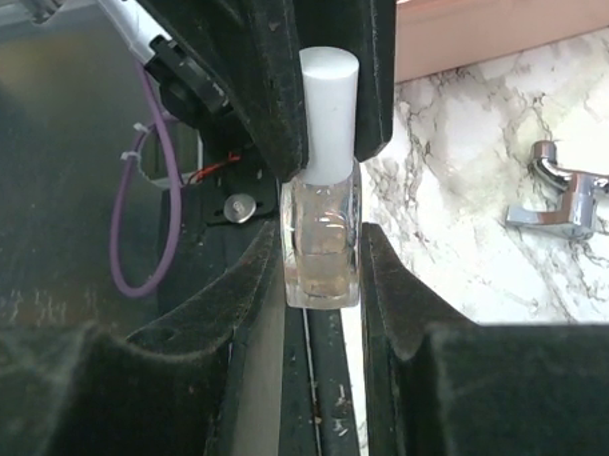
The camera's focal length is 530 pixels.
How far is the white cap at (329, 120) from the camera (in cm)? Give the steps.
Physical span ≈ 3.3 cm
Edge pixels: (329, 47), (329, 184)
Span in pixels = 184 - 47 = 137 px
Depth = focal length × physical span / span in pixels = 530 × 3.3 / 137 = 12.8 cm
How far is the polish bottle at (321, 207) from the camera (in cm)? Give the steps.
Physical span ≈ 6.7 cm
Edge pixels: (321, 47), (321, 308)
Span in pixels = 308 - 47 = 261 px
Depth = focal length × physical span / span in pixels = 530 × 6.7 / 261 = 13.6 cm
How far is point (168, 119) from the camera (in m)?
0.535
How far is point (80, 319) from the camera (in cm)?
44.9
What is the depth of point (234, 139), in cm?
48.9
